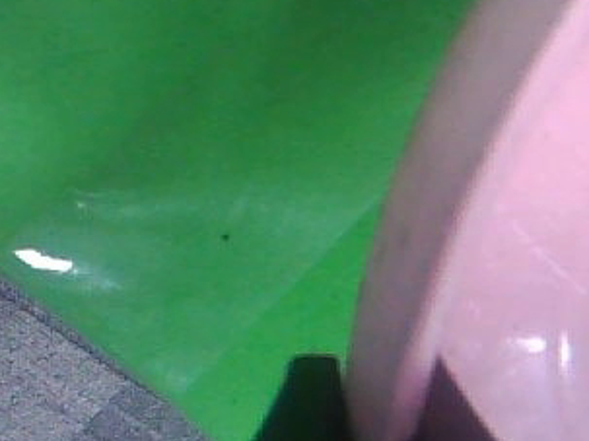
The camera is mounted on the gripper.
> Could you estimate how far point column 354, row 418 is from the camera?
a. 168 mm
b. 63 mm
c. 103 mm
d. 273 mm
c.
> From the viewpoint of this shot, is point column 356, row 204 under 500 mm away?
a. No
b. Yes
b.
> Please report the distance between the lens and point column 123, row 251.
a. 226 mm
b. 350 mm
a.
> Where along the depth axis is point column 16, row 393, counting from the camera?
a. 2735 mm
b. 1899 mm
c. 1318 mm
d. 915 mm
d.
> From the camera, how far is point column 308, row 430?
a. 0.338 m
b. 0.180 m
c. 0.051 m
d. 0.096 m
d.
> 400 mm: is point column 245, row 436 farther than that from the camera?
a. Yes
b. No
b.
